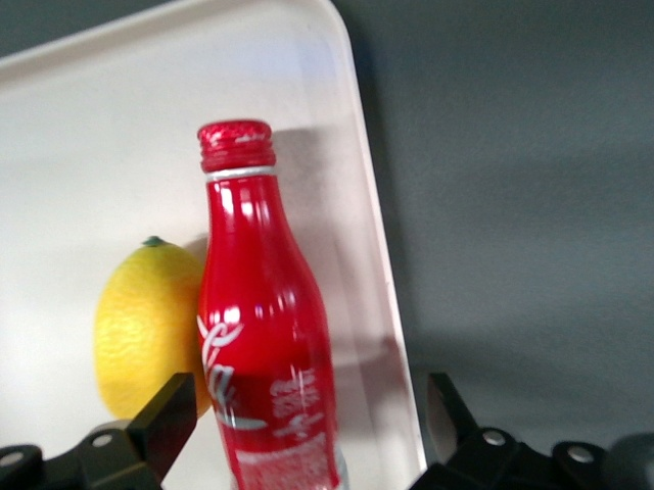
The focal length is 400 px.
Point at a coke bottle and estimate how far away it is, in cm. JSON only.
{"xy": [261, 306], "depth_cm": 14.2}
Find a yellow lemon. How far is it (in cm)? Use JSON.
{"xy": [143, 316], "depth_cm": 15.2}
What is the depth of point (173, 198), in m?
0.20
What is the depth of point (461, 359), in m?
0.19
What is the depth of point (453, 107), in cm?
17.3
